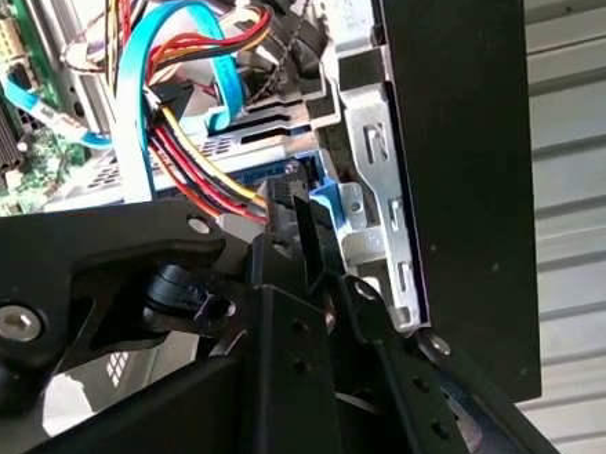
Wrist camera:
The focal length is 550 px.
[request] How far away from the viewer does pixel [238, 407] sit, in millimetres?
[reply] 78 millimetres
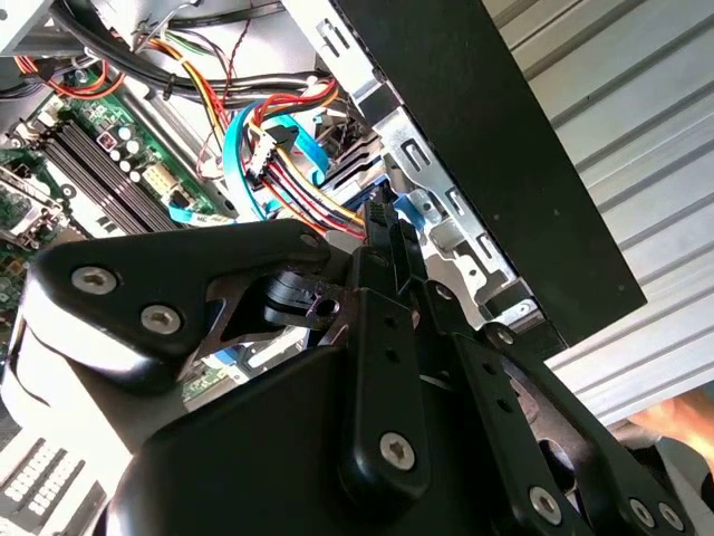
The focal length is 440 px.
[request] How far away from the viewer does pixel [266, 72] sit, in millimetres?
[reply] 301 millimetres
